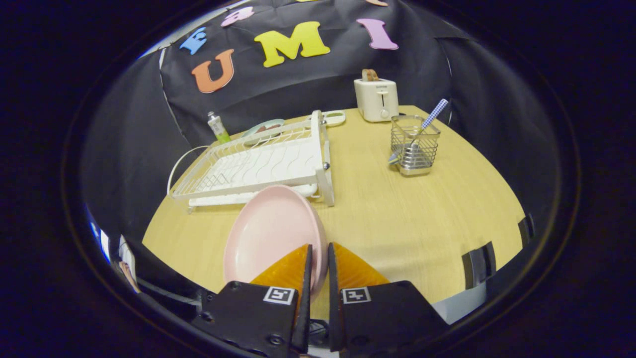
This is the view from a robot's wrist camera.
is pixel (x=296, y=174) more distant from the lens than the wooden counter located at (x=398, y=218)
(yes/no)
yes
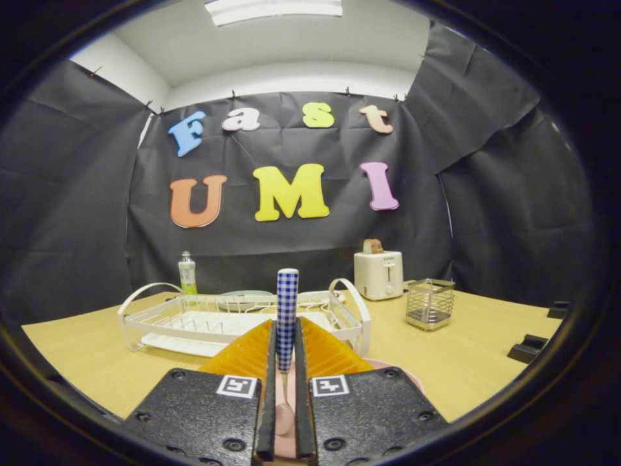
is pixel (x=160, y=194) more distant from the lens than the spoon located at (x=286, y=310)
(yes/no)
yes
